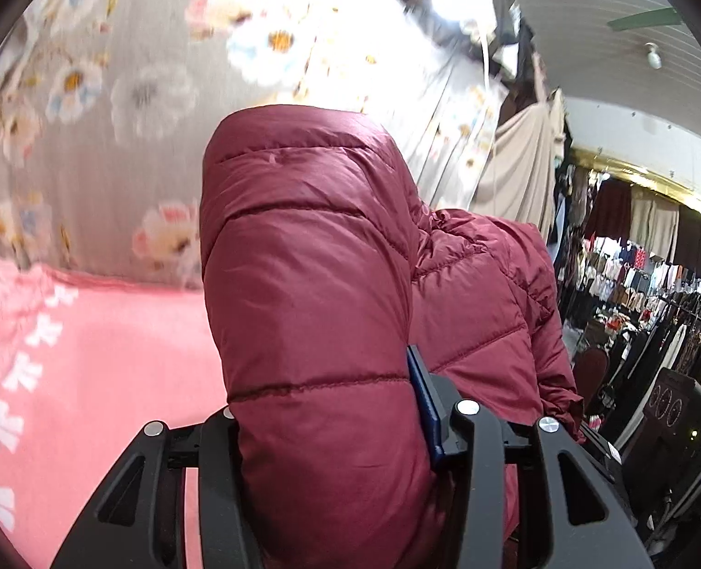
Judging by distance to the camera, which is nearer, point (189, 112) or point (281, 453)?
point (281, 453)

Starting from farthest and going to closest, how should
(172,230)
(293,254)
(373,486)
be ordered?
(172,230) > (293,254) > (373,486)

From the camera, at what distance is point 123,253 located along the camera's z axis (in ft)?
1.813

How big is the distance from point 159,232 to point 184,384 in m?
0.380

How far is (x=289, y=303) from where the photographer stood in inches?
3.22

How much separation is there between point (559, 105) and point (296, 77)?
1.832 metres

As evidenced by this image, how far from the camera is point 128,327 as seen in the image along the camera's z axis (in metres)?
0.506

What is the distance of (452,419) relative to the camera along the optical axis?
7.8 cm

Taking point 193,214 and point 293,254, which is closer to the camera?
point 293,254

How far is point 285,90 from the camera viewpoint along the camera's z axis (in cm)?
57.9

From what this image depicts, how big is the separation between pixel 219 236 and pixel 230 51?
66.3 centimetres

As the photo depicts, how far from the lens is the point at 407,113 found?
2.732 feet

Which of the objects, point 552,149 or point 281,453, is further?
point 552,149

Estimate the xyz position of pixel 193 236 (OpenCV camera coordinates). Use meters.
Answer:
(-0.406, -0.122, 0.643)

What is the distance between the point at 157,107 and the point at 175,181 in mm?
190

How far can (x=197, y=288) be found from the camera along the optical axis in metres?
0.762

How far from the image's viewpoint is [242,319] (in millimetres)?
82

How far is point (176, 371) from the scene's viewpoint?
475mm

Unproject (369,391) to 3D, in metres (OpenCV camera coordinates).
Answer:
(0.006, 0.032, 0.079)

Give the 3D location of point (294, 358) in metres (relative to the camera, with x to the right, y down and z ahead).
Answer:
(-0.015, 0.021, 0.076)

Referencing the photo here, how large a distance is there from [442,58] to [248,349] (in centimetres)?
123.1

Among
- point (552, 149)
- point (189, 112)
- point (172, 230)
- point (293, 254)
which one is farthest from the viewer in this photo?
point (552, 149)
